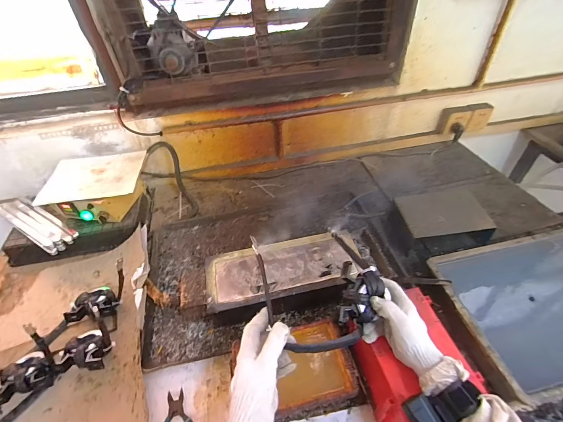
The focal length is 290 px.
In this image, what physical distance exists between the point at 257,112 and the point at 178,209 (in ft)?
1.36

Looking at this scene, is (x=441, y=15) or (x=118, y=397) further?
(x=441, y=15)

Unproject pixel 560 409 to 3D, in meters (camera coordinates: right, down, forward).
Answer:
(1.167, 0.831, 1.225)

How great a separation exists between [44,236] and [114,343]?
0.38 metres

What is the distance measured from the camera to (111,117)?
0.90 metres

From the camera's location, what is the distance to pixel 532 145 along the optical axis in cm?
127.7

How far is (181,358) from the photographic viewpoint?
1.956ft

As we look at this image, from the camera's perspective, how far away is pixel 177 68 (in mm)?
855

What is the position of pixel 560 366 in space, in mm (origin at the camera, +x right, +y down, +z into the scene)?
(522, 290, 548)

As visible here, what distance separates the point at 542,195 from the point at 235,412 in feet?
9.21

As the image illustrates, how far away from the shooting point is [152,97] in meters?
0.86

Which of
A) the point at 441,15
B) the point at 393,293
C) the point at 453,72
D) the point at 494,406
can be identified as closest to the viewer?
the point at 494,406

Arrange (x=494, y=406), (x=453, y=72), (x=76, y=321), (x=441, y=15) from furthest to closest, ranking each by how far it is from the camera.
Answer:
1. (x=453, y=72)
2. (x=441, y=15)
3. (x=76, y=321)
4. (x=494, y=406)

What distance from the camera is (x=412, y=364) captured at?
1.418ft

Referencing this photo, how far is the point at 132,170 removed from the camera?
2.765 feet

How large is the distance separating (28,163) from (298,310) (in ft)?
3.09

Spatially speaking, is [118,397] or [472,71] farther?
[472,71]

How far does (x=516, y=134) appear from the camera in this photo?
1269 millimetres

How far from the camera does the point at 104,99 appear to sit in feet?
3.02

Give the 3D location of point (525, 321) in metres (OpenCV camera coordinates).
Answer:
(0.491, 0.223, 0.590)

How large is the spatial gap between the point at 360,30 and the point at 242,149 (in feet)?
1.71

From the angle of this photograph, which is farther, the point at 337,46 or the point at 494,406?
the point at 337,46

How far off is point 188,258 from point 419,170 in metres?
0.84
